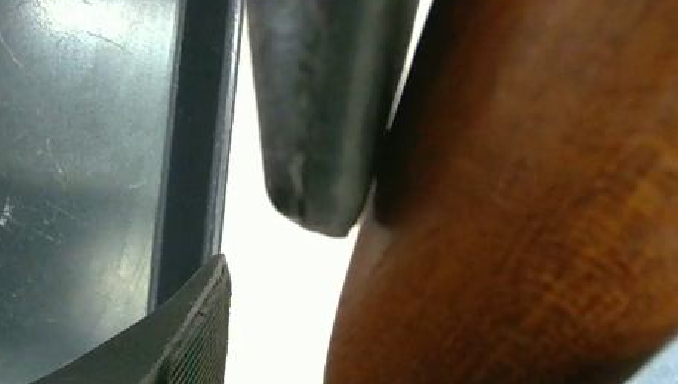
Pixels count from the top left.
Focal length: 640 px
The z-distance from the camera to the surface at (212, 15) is 24 cm.
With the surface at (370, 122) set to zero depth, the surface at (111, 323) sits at 16 cm.
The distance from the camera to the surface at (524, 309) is 6 cm.
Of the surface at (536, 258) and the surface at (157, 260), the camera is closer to the surface at (536, 258).
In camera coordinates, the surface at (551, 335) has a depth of 6 cm.
